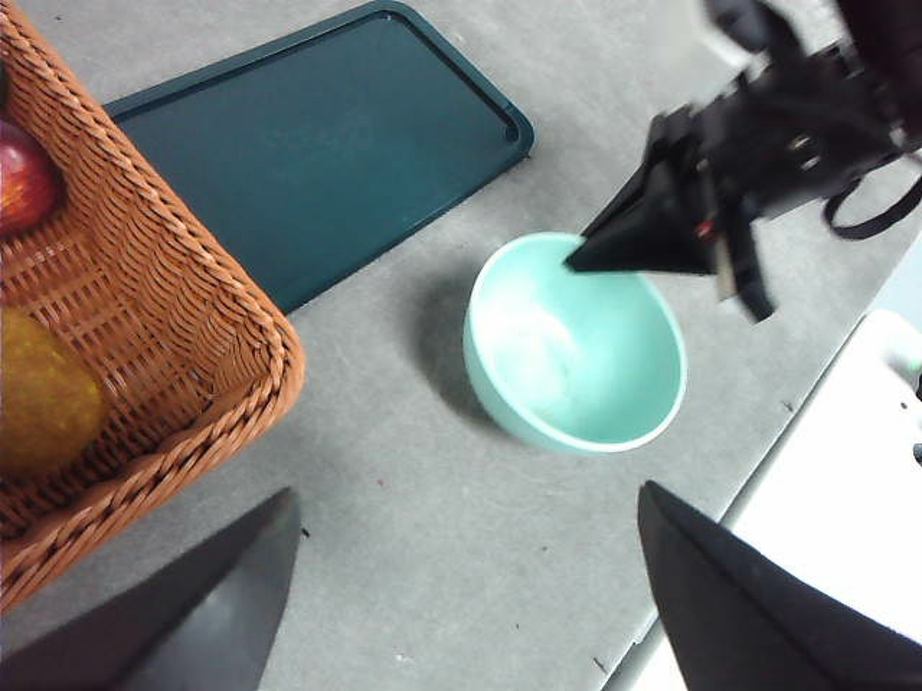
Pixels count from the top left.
Q: How far is the yellow-brown fruit at 42,392 from the end effector fingertips?
a. 6 inches
b. 12 inches
c. 8 inches
A: c
Q: What's the camera's distance to the basket at 160,346?
a. 6 inches
b. 13 inches
A: b
Q: Side of the basket at 160,346 with respect to the end effector: left or right?
a. right
b. left
A: b
